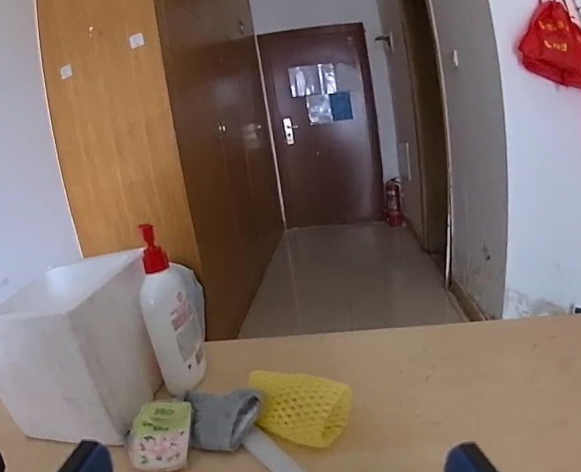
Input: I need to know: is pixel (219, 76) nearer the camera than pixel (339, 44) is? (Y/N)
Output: Y
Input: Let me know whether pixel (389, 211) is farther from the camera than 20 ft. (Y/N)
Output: N
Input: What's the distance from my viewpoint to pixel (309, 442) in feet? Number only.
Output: 1.1
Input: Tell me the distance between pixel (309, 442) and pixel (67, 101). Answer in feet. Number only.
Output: 5.8
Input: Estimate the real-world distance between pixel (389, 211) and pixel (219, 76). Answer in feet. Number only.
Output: 7.1
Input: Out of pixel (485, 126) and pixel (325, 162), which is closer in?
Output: pixel (485, 126)
